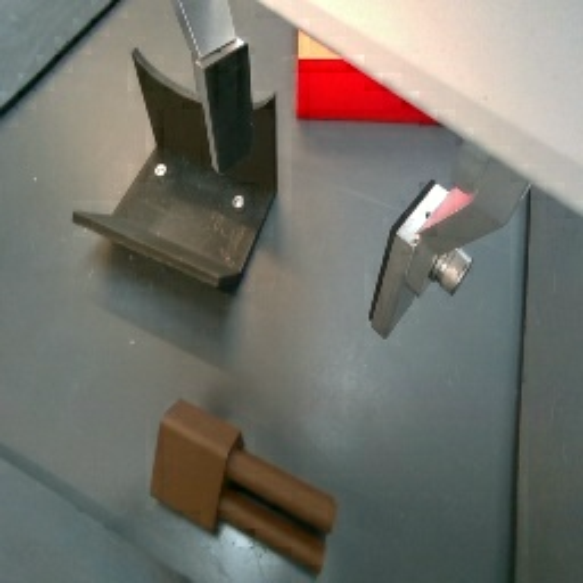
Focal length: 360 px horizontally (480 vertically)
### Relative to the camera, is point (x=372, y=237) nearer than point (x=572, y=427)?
no

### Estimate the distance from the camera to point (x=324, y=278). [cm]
27.8 cm

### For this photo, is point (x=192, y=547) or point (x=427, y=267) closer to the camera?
point (x=427, y=267)

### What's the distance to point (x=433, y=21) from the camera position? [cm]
6.7 cm

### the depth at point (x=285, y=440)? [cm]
22.8 cm

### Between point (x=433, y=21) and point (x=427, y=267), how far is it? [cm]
5.4 cm

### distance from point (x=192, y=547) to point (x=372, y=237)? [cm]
21.3 cm

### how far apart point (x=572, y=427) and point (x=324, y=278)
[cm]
16.8 cm

